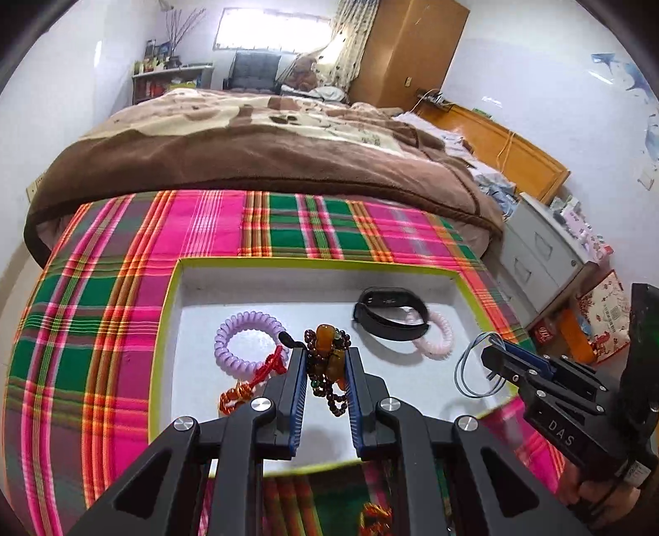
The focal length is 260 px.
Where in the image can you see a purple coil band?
(244, 341)

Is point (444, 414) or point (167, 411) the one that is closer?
point (167, 411)

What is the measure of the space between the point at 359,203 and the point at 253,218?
0.548 feet

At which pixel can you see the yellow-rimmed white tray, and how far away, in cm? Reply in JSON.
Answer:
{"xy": [163, 331], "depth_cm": 13.6}

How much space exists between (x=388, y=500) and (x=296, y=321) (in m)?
0.155

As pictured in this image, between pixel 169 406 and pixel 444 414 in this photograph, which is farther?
pixel 444 414

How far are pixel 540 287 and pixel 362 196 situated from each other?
78.0 centimetres

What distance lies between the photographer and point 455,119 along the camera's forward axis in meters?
1.557

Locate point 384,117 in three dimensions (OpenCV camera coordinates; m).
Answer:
(0.326, -0.913, 1.321)

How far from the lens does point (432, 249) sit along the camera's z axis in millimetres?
344

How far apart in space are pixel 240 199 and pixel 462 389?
0.328 metres

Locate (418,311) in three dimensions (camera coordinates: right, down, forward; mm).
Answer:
(80, 38, 217)

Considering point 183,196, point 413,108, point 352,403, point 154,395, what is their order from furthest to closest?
point 413,108, point 183,196, point 154,395, point 352,403

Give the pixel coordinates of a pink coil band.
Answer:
(438, 337)

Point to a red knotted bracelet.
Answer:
(247, 387)

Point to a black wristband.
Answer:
(390,316)

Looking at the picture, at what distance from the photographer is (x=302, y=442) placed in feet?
0.437

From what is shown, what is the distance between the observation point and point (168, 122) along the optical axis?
1.891ft

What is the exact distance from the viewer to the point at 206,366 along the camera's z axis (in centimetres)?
15.3

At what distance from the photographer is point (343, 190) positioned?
0.650 meters

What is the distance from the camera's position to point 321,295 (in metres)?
0.225

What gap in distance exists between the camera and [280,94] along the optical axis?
1.956 m
